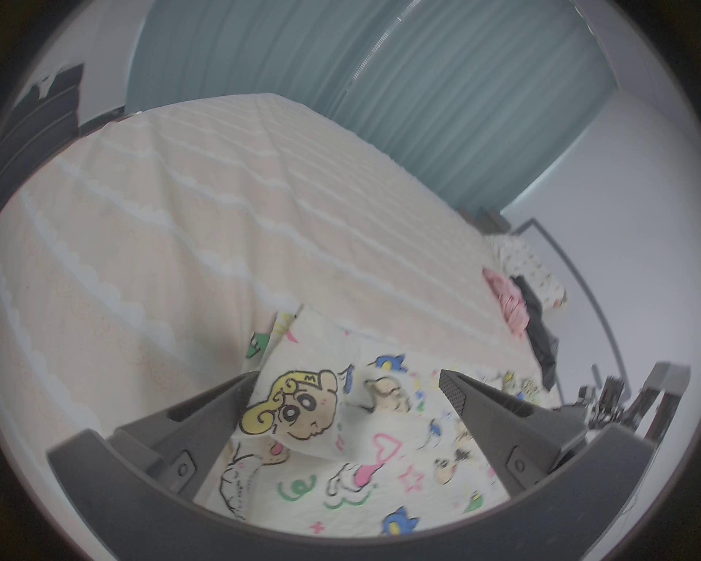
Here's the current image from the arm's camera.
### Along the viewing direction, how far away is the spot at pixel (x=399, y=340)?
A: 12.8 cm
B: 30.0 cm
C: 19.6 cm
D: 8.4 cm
C

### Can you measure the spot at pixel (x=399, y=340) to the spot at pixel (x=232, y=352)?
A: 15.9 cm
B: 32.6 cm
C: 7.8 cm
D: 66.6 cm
A

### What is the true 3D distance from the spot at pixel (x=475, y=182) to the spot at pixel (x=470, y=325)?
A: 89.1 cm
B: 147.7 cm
B

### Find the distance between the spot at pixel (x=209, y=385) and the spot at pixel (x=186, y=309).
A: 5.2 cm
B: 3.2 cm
A

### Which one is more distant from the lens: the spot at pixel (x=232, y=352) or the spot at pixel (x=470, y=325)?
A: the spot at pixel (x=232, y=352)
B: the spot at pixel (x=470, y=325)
B

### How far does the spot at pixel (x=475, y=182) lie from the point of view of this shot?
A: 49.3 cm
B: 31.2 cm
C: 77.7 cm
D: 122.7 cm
D

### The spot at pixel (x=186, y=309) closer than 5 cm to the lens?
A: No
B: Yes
A

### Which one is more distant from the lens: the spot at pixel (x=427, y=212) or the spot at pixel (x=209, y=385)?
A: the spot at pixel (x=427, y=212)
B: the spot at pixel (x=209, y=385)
A

